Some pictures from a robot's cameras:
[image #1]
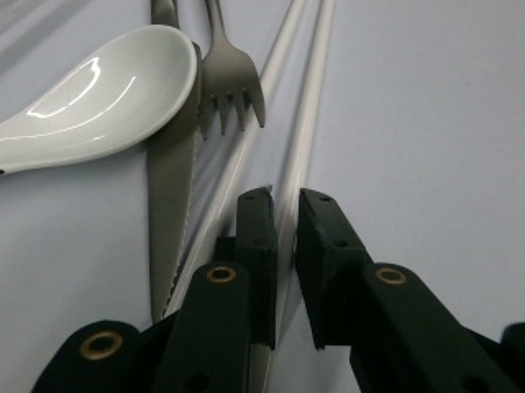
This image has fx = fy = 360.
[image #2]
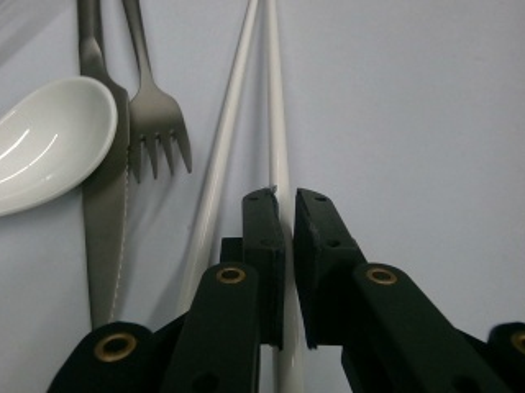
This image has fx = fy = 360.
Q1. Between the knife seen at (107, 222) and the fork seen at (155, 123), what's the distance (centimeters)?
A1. ~4.6 centimetres

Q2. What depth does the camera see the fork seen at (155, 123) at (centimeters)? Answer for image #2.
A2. ~14.6 centimetres

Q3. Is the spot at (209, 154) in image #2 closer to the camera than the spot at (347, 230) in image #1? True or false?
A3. false

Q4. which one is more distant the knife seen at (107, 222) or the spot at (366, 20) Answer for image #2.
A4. the spot at (366, 20)

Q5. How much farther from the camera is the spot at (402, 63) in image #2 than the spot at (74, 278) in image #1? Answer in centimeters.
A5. 8.0 centimetres

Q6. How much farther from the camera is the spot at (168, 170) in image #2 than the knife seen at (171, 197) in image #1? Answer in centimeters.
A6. 2.6 centimetres

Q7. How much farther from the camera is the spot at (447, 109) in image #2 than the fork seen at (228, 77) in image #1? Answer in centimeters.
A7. 3.5 centimetres

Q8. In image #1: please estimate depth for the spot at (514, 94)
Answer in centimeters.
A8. ~15.4 centimetres

